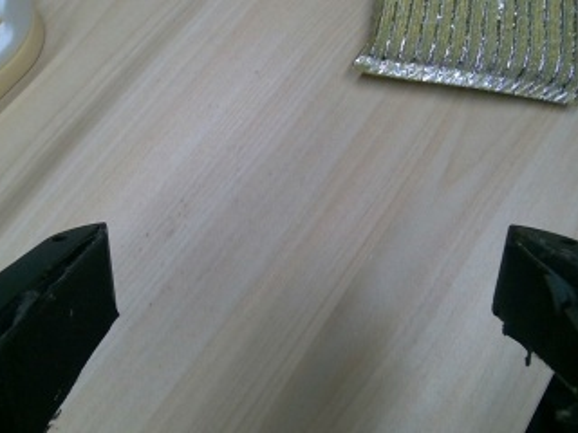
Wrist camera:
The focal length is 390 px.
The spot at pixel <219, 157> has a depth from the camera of 17.0 centimetres.
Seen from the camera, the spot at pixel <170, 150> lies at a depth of 17.1 centimetres.
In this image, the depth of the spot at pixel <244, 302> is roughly 15.0 centimetres.
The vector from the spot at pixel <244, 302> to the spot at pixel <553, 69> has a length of 16.8 centimetres.
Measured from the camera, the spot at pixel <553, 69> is 17.8 centimetres away.
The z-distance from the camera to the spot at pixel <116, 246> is 15.7 centimetres.
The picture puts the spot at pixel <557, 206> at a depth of 16.1 centimetres.
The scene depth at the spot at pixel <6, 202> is 16.3 centimetres.
